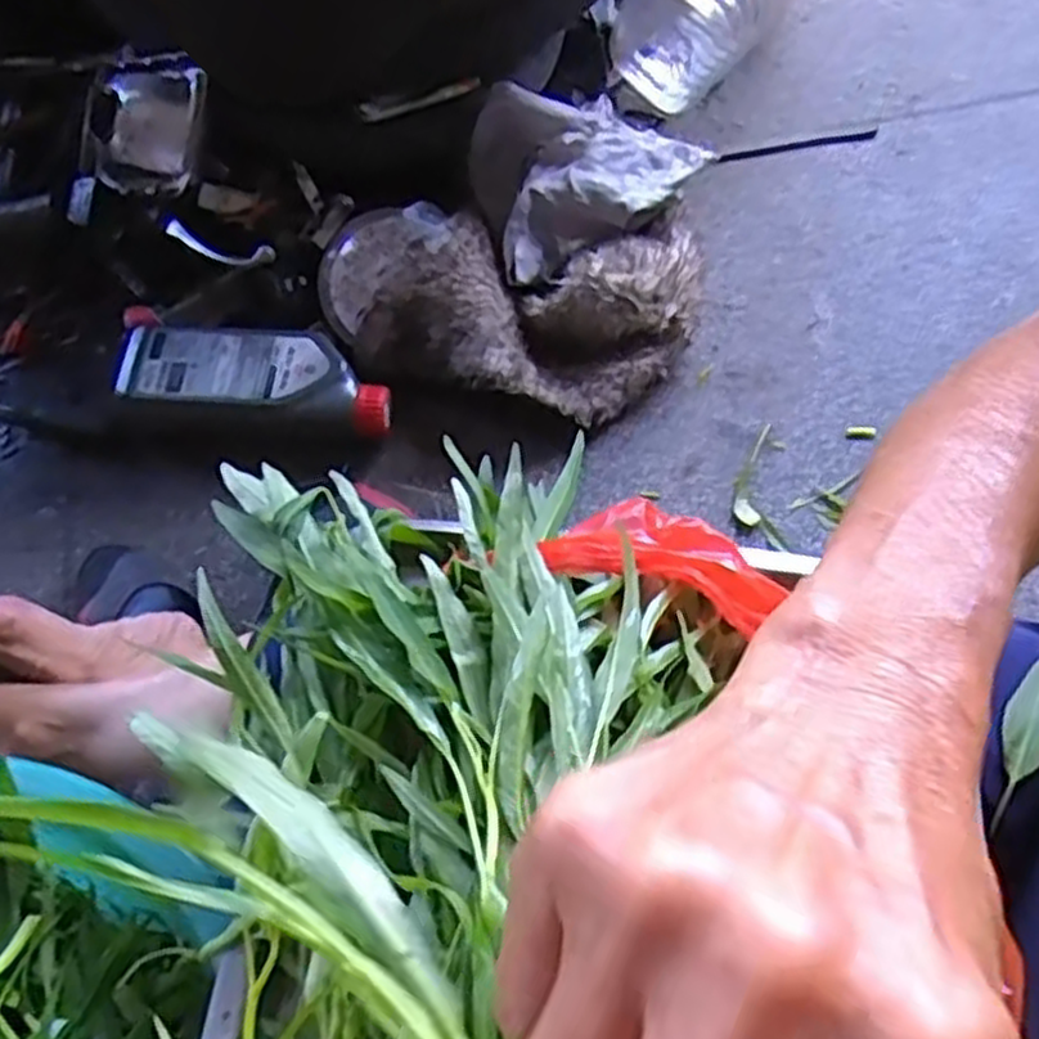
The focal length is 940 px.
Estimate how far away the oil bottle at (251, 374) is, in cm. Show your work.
Opposite edges: (114, 381), (390, 391)
True size ≈ 24.6 cm
Size in pixels = √((390 - 114)² + (391 - 381)²) = 276 px
Depth = focal length · true size / size in pixels = 940 · 24.6 / 276 = 83.8 cm
